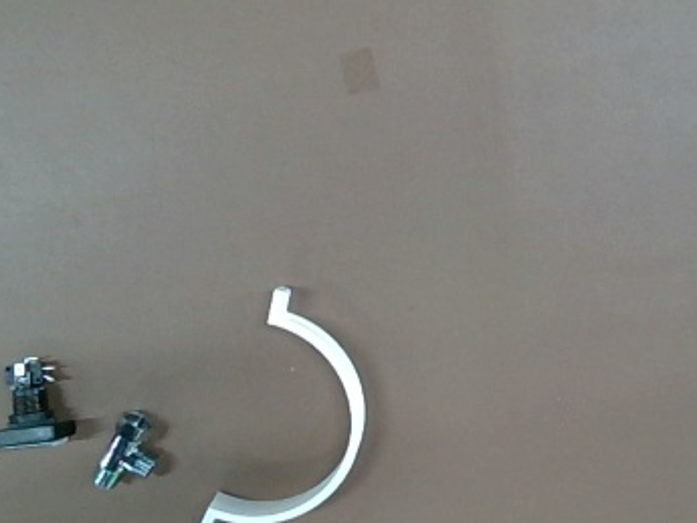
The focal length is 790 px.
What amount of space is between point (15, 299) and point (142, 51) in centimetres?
20.6

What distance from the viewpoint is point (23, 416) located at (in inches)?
23.57

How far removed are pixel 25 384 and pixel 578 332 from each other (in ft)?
1.330

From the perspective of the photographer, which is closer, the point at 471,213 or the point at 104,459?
the point at 471,213

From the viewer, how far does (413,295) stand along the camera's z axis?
57.2cm

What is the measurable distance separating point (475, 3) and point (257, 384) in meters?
0.318

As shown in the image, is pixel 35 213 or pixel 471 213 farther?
pixel 35 213

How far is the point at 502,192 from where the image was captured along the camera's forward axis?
0.557 metres

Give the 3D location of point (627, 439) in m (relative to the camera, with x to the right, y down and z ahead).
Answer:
(0.208, 0.133, 0.561)

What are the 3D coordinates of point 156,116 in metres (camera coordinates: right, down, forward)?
(-0.135, -0.104, 0.584)

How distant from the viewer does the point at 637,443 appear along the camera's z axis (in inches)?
22.08

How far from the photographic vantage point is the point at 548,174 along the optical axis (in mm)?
552

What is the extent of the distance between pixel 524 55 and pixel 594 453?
0.297 metres

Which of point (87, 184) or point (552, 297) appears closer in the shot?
point (552, 297)

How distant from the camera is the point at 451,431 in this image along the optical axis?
0.578 metres

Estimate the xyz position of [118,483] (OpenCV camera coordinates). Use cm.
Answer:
(-17.2, 16.8, 61.2)

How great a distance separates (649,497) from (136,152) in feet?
1.500

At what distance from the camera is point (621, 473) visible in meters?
0.564

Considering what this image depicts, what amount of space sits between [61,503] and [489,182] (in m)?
0.404

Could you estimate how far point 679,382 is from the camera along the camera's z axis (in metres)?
0.553

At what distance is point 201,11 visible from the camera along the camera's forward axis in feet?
1.880
